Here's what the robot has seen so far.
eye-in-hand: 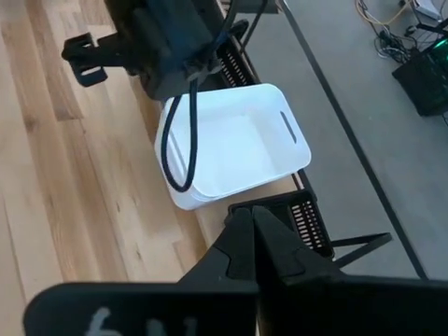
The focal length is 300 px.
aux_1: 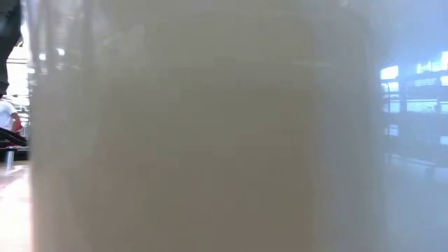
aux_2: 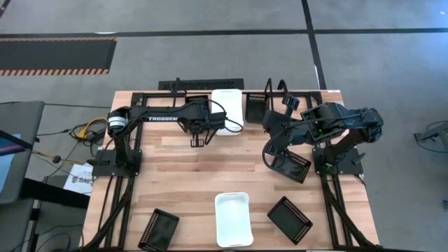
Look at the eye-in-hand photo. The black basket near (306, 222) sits 52.9 cm from the camera.
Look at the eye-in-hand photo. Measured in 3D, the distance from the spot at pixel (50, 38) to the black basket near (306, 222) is 54.8 cm.
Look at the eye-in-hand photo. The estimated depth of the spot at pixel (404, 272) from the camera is 179.8 cm.
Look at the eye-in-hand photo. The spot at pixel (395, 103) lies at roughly 239.8 cm from the camera.
